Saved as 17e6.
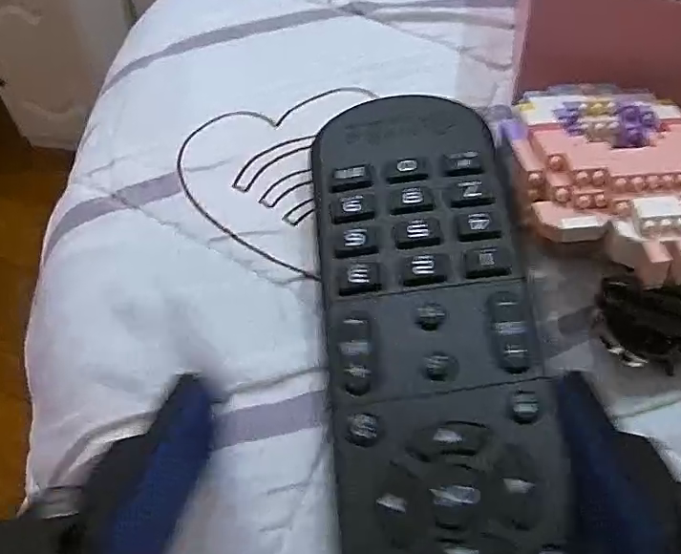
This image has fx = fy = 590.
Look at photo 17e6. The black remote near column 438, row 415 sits 10.3 centimetres from the camera.
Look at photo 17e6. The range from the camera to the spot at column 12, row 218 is 109.4 centimetres.
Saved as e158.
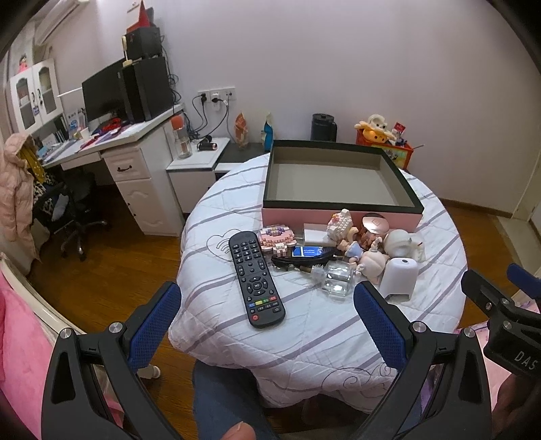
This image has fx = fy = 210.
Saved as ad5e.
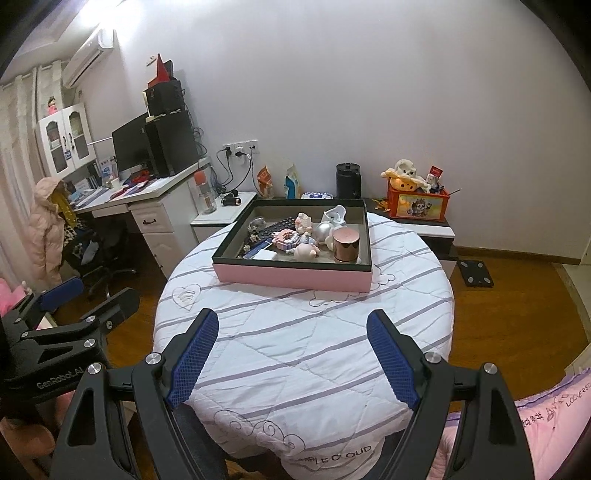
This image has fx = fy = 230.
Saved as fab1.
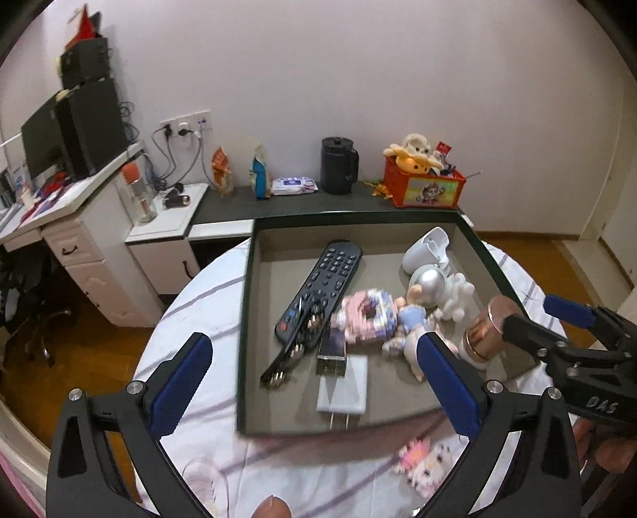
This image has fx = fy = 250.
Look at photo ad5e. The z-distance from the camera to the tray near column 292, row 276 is 37.7 centimetres.
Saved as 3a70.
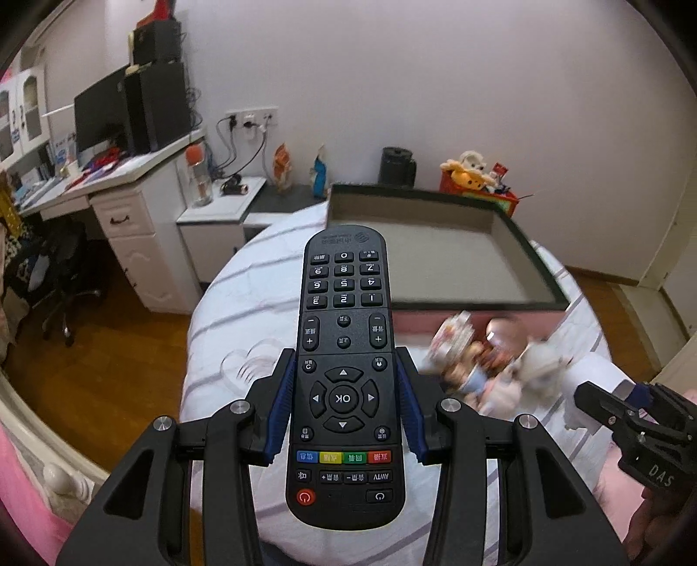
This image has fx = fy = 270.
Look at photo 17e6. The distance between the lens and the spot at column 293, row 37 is 17.8 centimetres.
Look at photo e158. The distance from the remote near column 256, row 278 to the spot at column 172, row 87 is 139.9 centimetres.
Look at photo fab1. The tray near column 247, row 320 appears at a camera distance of 20.4 centimetres.
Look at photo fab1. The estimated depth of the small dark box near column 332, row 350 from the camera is 19.0 centimetres.
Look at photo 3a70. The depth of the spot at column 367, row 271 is 13.3 centimetres.
